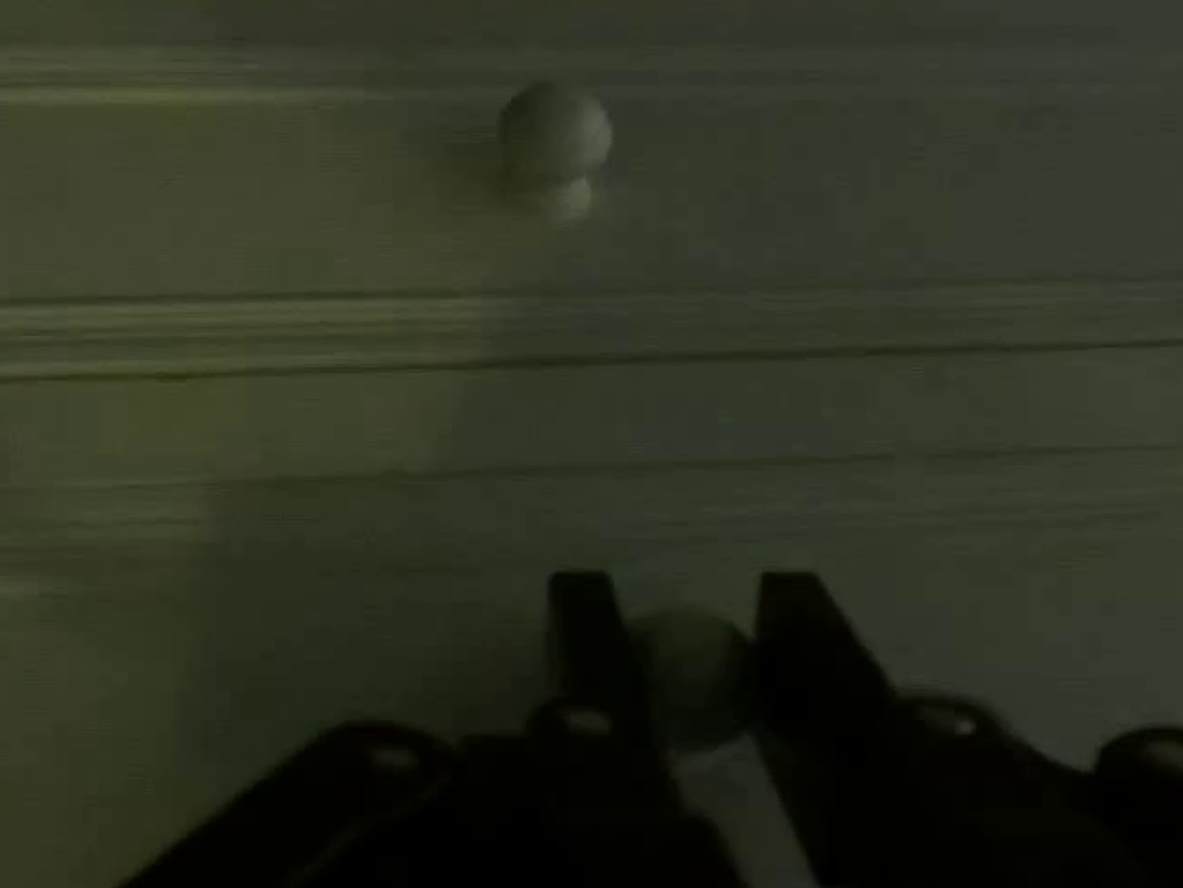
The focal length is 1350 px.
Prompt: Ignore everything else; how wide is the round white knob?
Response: ~18 millimetres

